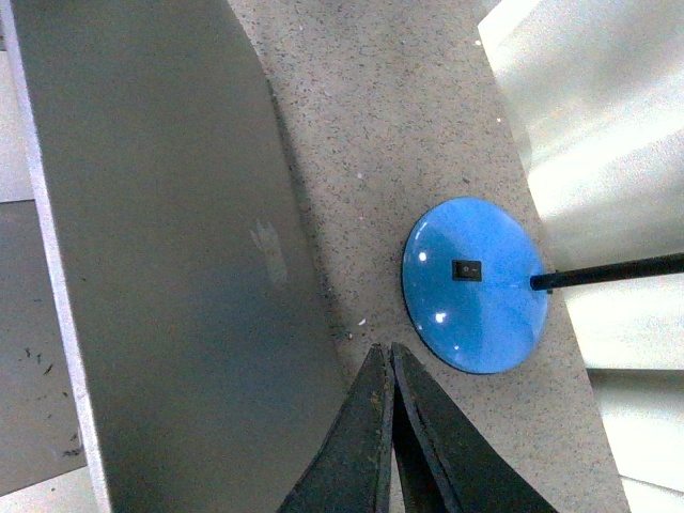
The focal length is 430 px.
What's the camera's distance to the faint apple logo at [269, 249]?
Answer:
~20.3 centimeters
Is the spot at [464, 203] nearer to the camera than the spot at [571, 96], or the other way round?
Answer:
the spot at [464, 203]
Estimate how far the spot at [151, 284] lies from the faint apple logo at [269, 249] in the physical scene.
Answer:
~10.2 centimeters
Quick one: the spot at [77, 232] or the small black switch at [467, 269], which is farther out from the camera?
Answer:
the small black switch at [467, 269]
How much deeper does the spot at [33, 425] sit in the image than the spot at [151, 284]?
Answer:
~9.6 centimeters
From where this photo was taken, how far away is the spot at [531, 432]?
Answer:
~33.8 centimeters
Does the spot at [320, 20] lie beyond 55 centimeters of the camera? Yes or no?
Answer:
no
